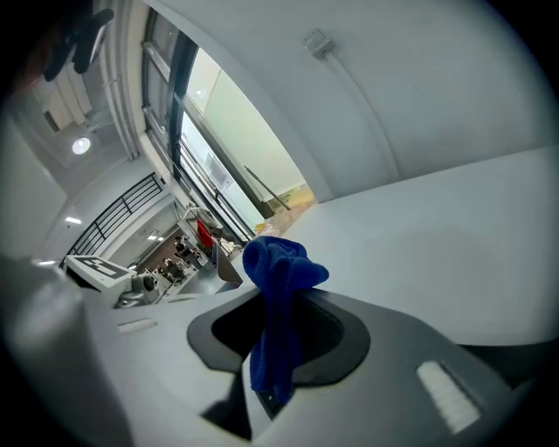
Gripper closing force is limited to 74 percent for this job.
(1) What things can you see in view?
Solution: I can see a blue item held in the gripper, a white surface, a wall with a small box and a cable cover on it, windows, a dark railing and ceiling lights.
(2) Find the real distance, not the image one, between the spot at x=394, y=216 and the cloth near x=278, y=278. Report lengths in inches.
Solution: 10.5 inches.
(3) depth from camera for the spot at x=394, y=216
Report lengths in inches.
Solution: 8.6 inches.
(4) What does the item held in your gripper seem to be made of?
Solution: Soft fabric
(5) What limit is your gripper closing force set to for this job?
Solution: The gripper closing force is limited to 74 percent.
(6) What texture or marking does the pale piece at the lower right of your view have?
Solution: It has a row of ridges running across it.
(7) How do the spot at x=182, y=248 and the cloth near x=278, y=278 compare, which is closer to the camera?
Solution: The cloth near x=278, y=278.
